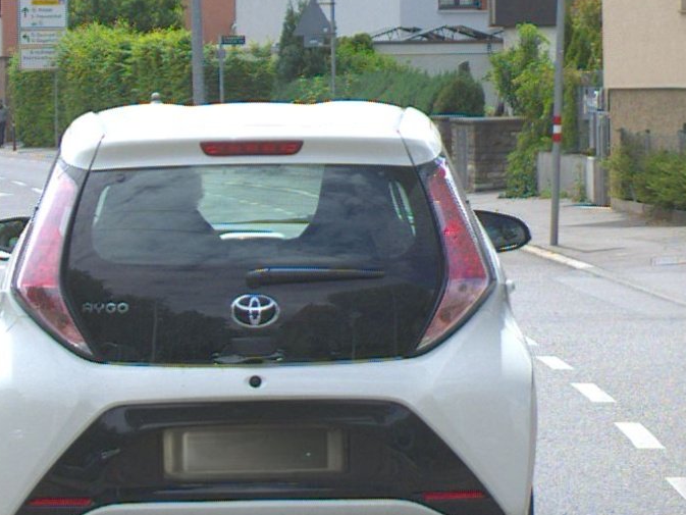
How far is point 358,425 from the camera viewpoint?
9.44 metres

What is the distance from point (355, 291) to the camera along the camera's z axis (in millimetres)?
9523

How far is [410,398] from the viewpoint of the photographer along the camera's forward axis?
9448 mm

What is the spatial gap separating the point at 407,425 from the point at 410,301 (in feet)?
1.10

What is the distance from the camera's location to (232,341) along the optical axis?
9464 mm

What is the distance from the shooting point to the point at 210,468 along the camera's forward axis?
9.52m

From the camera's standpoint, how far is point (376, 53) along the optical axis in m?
77.0

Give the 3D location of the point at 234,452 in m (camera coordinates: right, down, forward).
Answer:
(-0.29, 0.52, 9.46)

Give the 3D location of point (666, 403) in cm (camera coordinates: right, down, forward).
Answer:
(156, 70, 1691)

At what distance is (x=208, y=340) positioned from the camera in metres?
9.43

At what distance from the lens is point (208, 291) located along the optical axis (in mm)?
9447

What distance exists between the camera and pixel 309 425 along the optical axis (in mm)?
9392

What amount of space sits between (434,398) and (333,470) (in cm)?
35

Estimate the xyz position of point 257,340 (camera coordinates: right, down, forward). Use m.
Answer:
(-0.23, 0.22, 9.48)
